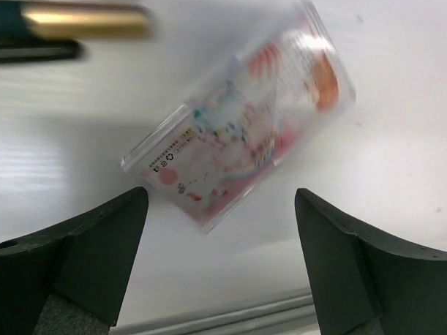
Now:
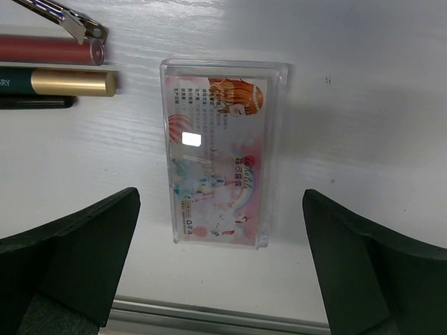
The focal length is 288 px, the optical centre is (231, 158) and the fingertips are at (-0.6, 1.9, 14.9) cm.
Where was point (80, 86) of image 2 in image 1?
[102, 23]
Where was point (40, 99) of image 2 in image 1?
[36, 46]
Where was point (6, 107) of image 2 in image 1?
out of view
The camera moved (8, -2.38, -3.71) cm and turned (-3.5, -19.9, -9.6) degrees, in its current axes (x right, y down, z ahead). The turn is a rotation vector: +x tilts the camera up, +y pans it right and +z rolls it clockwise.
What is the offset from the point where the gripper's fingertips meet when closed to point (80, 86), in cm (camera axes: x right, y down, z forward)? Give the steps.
In image 1: (102, 23)
Lens distortion: small
With the camera's turn undone = (102, 23) rotated by (3.5, 19.9, 9.6) degrees = (231, 1)
Parallax in x = 231 - 80 = 151 px
Pixels from centre = 231 - 231 = 0 px
Depth = (focal length * move right - pixels from centre * move ahead) / parallax = (288 * 8 - 0 * (-3.71)) / 151 = (2304 - 0) / 151 = 2304 / 151 = 15.3 cm
Right of the camera = (x - centre x) * depth / focal length = (80 - 231) * 15.3 / 288 = -8.0 cm
Down from the camera = (y - centre y) * depth / focal length = (86 - 158) * 15.3 / 288 = -3.8 cm
Offset = (right, down, depth) - fingertips = (-8.0, -3.8, 15.3) - (-0.6, 1.9, 14.9) = (-7.4, -5.7, 0.4) cm
Between the fingers? no
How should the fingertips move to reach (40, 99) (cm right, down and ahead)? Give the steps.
In image 1: (36, 46)
Lens distortion: small
With the camera's turn undone = (36, 46) rotated by (3.5, 19.9, 9.6) degrees = (174, 23)
Parallax in x = 174 - 40 = 134 px
Pixels from centre = 174 - 231 = -57 px
Depth = (focal length * move right - pixels from centre * move ahead) / parallax = (288 * 8 - (-57) * (-3.71)) / 134 = (2304 - 211.47) / 134 = 2092.53 / 134 = 15.6 cm
Right of the camera: about -10.5 cm
Down from the camera: about -3.2 cm
Offset = (right, down, depth) - fingertips = (-10.5, -3.2, 15.6) - (-0.6, 1.9, 14.9) = (-9.9, -5.1, 0.7) cm
Between the fingers? no
